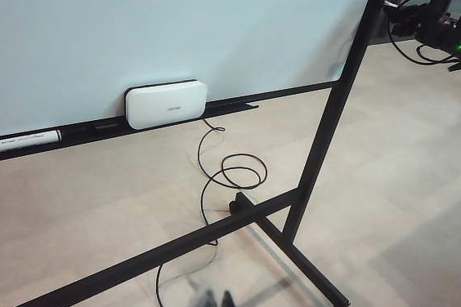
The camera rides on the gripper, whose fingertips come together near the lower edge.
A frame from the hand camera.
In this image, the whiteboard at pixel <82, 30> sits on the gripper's left.
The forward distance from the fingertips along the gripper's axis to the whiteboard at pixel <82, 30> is 40.3 cm.
